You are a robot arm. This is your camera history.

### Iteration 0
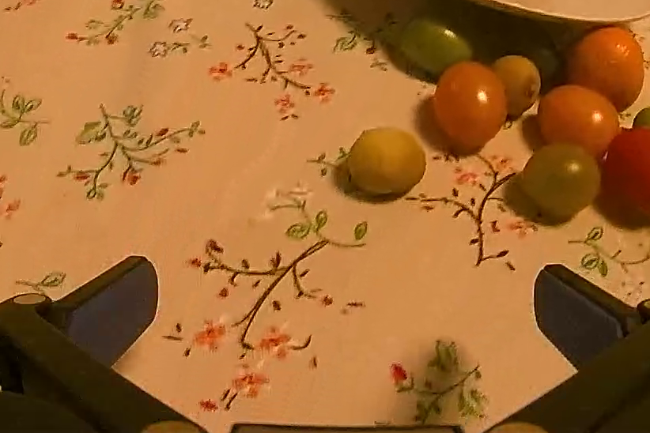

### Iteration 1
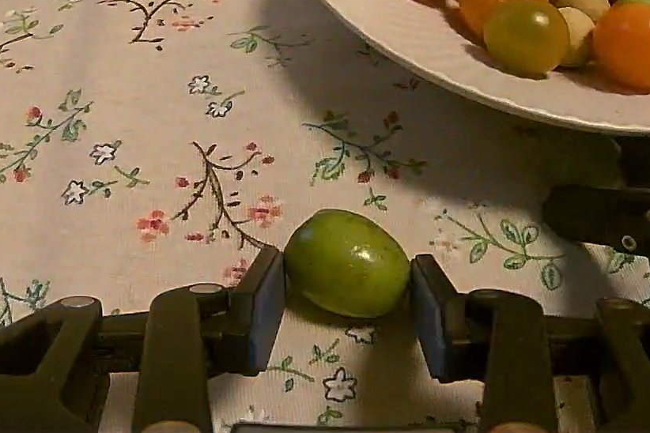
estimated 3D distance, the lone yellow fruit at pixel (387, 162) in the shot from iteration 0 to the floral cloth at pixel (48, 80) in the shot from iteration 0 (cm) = 15
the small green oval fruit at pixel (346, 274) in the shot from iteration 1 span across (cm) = 3
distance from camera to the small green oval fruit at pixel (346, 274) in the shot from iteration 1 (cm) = 14
